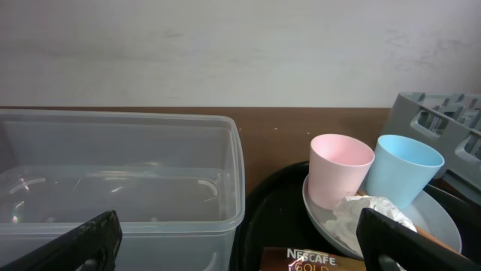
Query: Of two statements, 'the pink cup is left of the centre' and 'the pink cup is right of the centre', which is true, the second or the first?
Result: The second.
Query: If every pixel's x were replaced by width minus x, which side would the pale plate located at [425, 211] land on, right or left?
Result: Left.
Query: To get the pink cup closer to the gripper, should someone slide it left or right in the camera image?
Result: Left.
